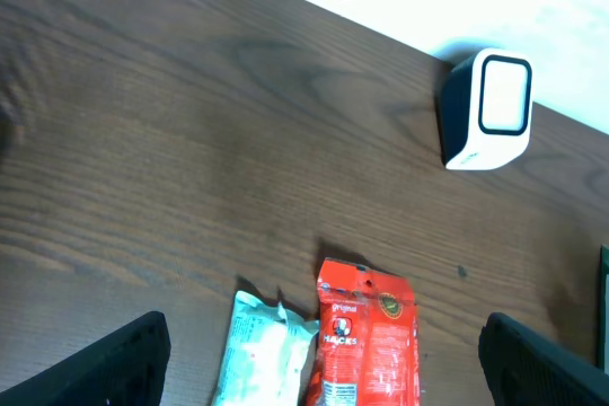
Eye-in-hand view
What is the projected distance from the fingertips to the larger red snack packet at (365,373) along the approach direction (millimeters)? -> 160 millimeters ahead.
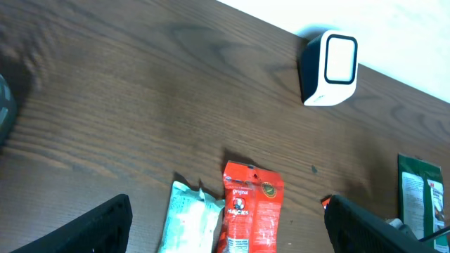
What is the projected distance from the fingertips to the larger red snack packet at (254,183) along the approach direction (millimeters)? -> 208 millimeters ahead.
